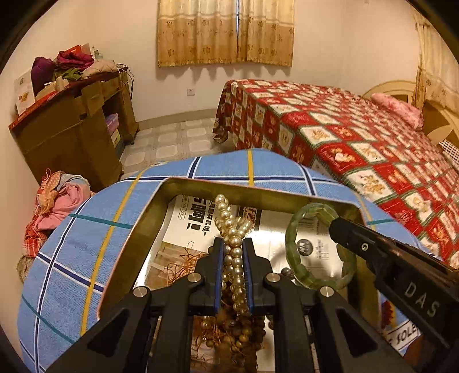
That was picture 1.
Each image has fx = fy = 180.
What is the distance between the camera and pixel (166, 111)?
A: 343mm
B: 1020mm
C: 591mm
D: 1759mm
D
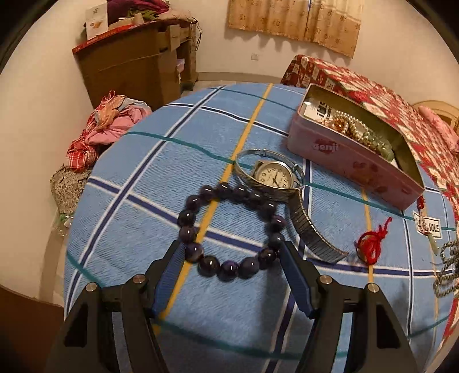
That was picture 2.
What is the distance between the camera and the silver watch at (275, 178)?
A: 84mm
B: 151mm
B
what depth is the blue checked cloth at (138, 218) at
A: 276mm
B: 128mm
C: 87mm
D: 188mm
B
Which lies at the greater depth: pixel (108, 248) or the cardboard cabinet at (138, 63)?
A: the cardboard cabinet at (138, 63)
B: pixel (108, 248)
A
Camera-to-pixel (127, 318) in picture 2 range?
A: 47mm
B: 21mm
A
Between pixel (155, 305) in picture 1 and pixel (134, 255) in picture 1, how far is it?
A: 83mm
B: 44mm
A
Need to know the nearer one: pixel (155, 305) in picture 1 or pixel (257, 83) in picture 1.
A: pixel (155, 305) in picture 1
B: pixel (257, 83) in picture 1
A
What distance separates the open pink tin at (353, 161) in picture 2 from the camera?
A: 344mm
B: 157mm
B
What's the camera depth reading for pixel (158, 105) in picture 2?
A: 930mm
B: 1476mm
A
